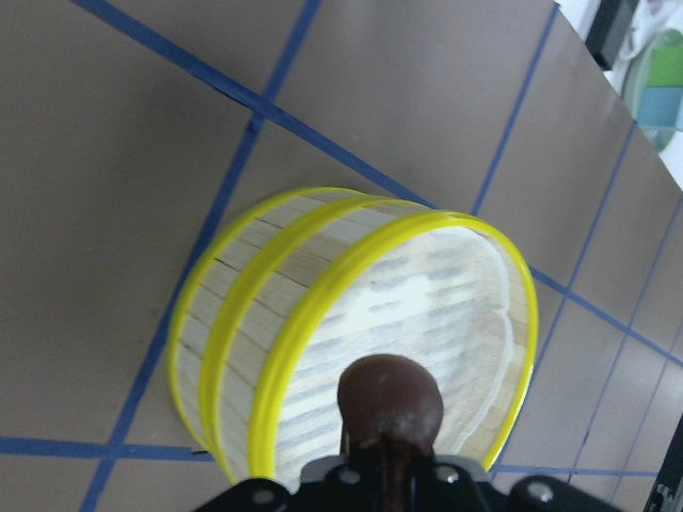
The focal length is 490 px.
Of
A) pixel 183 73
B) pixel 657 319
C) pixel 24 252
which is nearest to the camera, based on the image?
pixel 24 252

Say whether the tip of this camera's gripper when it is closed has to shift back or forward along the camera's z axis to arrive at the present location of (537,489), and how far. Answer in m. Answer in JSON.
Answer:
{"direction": "back", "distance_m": 0.056}

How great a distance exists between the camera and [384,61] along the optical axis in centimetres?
37.2

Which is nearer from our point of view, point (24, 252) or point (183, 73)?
point (24, 252)

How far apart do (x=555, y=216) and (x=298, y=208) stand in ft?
1.233

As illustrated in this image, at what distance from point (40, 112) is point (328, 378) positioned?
8.23 inches

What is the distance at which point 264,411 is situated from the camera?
23.0 cm

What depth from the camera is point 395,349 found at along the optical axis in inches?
12.73

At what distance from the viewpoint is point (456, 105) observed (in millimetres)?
429

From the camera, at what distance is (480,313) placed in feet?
1.199

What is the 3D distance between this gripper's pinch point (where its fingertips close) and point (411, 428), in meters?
0.027

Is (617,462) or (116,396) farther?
(617,462)

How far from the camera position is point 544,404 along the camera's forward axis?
2.172 feet

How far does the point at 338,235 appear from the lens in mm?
264

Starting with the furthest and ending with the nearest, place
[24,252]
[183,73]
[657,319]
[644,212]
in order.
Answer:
[657,319], [644,212], [183,73], [24,252]

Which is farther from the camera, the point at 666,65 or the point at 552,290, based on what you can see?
the point at 666,65

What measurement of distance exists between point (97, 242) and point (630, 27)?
0.745 meters

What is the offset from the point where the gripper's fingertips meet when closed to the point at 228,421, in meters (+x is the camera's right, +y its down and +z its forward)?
(-0.072, 0.027, 0.092)

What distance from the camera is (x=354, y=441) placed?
133 millimetres

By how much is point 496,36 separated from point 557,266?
0.288m

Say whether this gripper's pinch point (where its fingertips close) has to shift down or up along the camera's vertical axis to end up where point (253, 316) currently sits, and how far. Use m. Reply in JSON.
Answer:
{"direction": "up", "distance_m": 0.027}

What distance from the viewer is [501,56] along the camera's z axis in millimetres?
450

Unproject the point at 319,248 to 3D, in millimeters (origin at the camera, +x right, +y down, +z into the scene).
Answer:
(-14, -4, 260)

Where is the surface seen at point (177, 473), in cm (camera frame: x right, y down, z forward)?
(-11.8, 15.2, 34.4)

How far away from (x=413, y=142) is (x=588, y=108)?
276 mm

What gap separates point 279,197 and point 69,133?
12.7 cm

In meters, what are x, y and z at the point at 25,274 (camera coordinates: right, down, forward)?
(-0.170, 0.010, 0.261)
